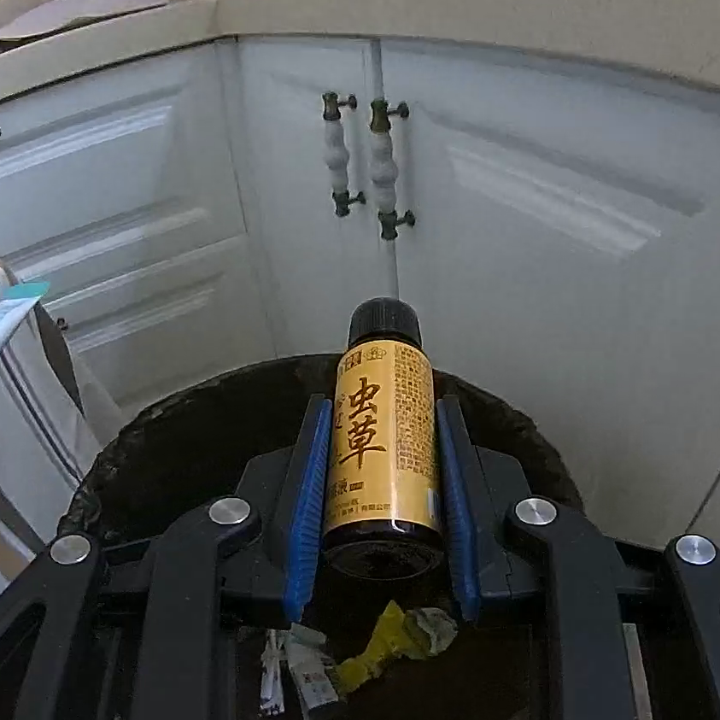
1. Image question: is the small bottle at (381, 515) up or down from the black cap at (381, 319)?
Down
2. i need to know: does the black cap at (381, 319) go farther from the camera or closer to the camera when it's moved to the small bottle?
Closer
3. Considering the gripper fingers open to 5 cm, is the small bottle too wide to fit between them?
No
